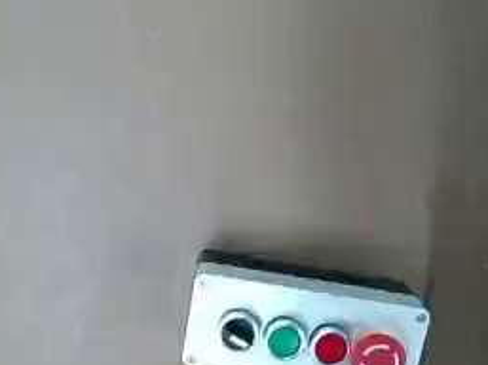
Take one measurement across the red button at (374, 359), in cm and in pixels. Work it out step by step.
True span ≈ 3.6 cm
Edge pixels: (354, 359), (405, 359)
Span in pixels = 405 − 354 = 51 px
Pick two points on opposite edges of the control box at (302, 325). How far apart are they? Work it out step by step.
True span ≈ 16.9 cm
Edge pixels: (191, 307), (423, 345)
Span in pixels = √((423 − 191)² + (345 − 307)²) = 235 px
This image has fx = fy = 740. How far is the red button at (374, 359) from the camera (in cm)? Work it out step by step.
Depth = focal length × true span / span in pixels = 740 × 3.6 / 51 = 52.2 cm
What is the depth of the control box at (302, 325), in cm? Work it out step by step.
Depth = focal length × true span / span in pixels = 740 × 16.9 / 235 = 53.2 cm
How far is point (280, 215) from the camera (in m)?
0.575
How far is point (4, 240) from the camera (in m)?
0.576
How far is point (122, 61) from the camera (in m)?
0.544
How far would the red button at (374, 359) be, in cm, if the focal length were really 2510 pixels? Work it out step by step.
Depth = focal length × true span / span in pixels = 2510 × 3.6 / 51 = 177.2 cm
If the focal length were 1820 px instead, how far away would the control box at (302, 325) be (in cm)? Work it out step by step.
Depth = focal length × true span / span in pixels = 1820 × 16.9 / 235 = 130.9 cm
